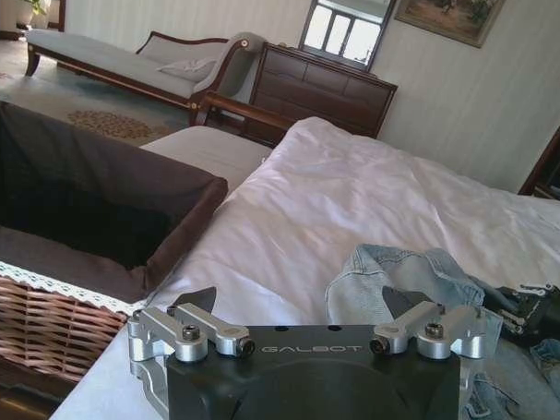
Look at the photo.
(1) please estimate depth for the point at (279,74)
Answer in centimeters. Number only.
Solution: 290.0
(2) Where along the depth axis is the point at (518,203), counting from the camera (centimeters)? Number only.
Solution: 146.9
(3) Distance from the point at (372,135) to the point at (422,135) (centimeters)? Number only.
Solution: 64.4
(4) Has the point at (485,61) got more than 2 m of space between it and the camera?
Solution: Yes.
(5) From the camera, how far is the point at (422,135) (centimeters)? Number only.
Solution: 328.9
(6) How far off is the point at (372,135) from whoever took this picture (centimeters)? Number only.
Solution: 295.4
